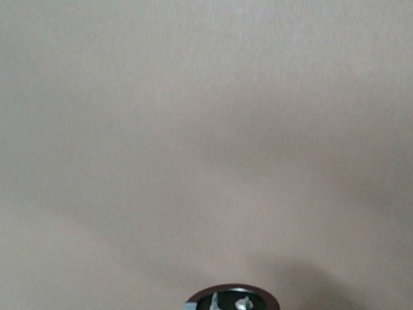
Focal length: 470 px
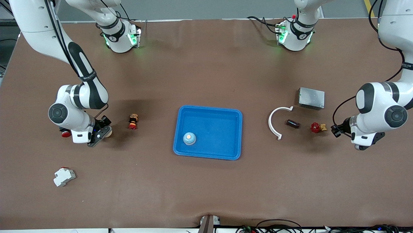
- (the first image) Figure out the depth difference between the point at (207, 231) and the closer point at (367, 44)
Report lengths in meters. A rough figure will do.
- 0.03 m.
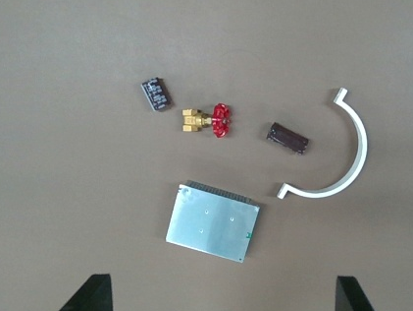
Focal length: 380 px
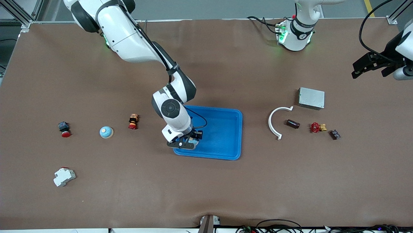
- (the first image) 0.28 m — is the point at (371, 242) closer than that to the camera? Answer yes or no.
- Yes.
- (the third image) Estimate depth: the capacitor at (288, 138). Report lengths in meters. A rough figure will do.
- 0.58 m.
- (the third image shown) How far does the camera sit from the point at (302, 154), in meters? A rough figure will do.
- 0.61 m.
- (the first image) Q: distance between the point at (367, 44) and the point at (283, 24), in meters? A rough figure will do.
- 0.03 m.
